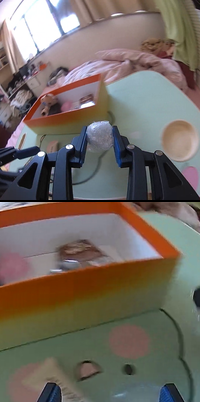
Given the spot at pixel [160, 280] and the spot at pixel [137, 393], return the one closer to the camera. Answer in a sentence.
That would be the spot at pixel [137, 393].
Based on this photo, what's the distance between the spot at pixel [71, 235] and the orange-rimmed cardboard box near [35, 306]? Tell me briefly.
Looks like 5.5 inches.
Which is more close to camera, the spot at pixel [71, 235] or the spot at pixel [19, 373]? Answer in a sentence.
The spot at pixel [19, 373] is nearer the lens.
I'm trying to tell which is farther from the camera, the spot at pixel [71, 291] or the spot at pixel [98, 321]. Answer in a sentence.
I'd go with the spot at pixel [98, 321].
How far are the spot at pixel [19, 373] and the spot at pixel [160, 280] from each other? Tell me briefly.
Straight line: 5.5 inches.
